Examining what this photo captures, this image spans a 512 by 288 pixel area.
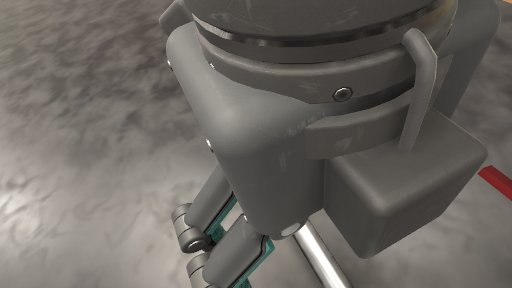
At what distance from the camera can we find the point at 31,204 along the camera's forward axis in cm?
32.6

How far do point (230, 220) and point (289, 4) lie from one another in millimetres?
249

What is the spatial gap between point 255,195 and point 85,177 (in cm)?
33.6

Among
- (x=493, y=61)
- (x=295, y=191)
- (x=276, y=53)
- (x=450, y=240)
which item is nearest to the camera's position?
(x=276, y=53)

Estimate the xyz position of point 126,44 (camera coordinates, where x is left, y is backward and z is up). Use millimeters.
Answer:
(243, -526, 187)

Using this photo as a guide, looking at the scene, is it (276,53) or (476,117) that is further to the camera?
(476,117)

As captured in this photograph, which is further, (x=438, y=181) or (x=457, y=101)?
(x=457, y=101)

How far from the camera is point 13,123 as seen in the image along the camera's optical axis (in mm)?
431

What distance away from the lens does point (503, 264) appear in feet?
0.695

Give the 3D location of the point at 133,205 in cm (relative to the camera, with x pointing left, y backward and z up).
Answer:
(13.1, -30.1, -6.6)

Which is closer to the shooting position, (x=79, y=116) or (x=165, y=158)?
(x=165, y=158)

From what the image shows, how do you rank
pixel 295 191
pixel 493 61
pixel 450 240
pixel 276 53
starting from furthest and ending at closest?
pixel 493 61 > pixel 450 240 > pixel 295 191 > pixel 276 53

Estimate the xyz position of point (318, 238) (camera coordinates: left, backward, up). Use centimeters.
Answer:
(-5.1, -23.0, -7.7)

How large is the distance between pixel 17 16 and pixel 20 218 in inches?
26.27

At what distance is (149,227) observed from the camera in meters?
0.281

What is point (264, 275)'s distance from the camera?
0.236 m

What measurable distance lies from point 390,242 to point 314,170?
31 millimetres

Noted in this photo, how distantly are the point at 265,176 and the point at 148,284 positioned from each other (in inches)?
9.25

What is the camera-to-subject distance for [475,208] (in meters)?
0.240

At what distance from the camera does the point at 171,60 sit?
82mm

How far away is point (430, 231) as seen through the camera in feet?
0.771

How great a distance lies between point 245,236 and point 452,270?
19.7cm

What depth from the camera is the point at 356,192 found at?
0.209 feet
